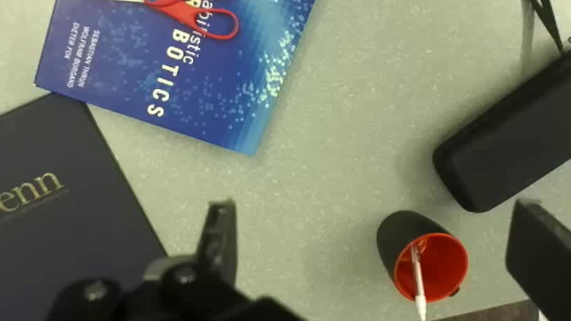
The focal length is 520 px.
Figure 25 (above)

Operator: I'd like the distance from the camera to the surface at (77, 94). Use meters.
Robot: About 0.519 metres from the camera.
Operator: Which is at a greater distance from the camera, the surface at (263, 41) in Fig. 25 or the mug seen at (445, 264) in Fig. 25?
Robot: The mug seen at (445, 264) in Fig. 25 is deeper.
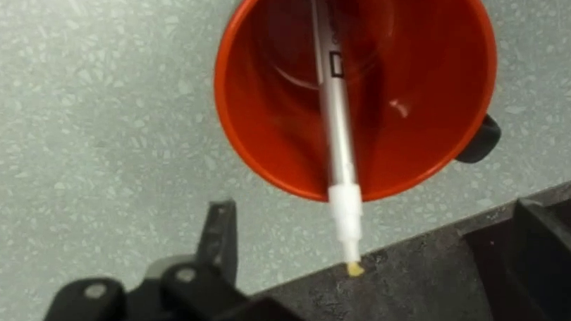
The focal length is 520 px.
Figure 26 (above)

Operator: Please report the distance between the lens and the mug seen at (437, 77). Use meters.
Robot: 0.196 metres.
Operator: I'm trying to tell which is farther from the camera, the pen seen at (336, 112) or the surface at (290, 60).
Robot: The surface at (290, 60) is deeper.
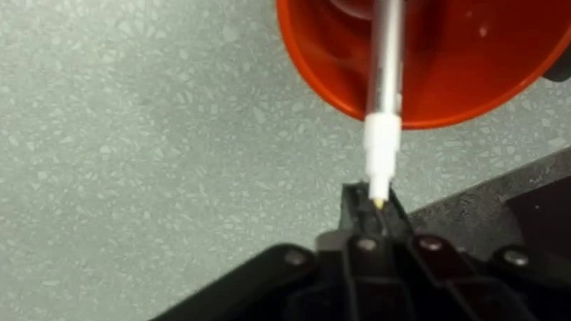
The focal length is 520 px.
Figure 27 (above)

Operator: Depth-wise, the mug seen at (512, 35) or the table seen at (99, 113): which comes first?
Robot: The closer one is the mug.
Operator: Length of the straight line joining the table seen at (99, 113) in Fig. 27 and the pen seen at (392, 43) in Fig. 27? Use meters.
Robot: Straight line: 0.160 metres.
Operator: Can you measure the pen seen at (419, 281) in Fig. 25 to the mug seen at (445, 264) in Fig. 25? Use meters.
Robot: I'd say 0.048 metres.
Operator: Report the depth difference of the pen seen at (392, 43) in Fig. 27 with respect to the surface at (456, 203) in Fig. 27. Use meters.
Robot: Approximately -1.109 metres.
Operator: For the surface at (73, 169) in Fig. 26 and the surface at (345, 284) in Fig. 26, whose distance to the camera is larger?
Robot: The surface at (345, 284) in Fig. 26, I'd say.
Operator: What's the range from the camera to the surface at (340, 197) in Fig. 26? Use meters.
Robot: It's about 0.176 metres away.
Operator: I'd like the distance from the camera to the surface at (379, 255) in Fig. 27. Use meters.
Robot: Somewhere near 0.125 metres.
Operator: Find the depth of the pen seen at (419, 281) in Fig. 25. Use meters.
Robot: Estimated at 0.608 metres.
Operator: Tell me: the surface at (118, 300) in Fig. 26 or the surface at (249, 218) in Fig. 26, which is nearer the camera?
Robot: It looks like the surface at (118, 300) in Fig. 26 is nearer.
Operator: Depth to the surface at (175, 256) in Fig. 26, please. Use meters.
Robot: Approximately 0.305 metres.
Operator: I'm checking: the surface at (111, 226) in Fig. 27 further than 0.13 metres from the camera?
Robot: yes
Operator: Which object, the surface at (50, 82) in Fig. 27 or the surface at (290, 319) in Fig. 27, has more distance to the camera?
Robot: It's the surface at (50, 82) in Fig. 27.
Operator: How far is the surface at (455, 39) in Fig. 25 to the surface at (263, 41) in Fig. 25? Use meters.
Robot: roughly 0.228 metres
